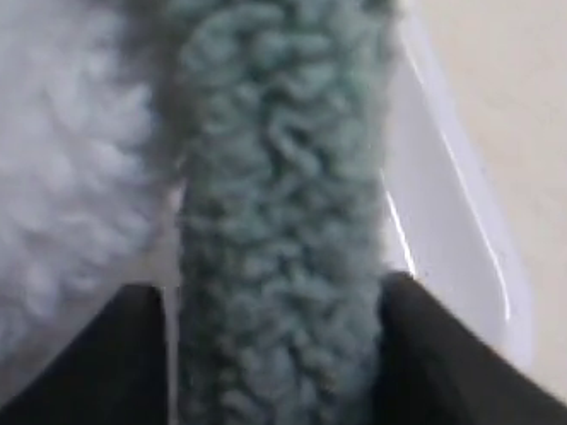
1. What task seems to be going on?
The gripper seems to be picking up or placing a fuzzy item at a white container.
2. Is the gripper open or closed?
The gripper is partly open, with its fingers on either side of a fuzzy item.
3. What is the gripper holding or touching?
a fuzzy grayish-green item
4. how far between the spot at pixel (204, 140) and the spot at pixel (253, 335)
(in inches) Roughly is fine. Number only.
1
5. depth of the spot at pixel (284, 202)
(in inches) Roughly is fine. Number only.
4
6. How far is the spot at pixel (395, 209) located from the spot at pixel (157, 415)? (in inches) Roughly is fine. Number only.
3
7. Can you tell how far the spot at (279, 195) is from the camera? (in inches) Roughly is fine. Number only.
4
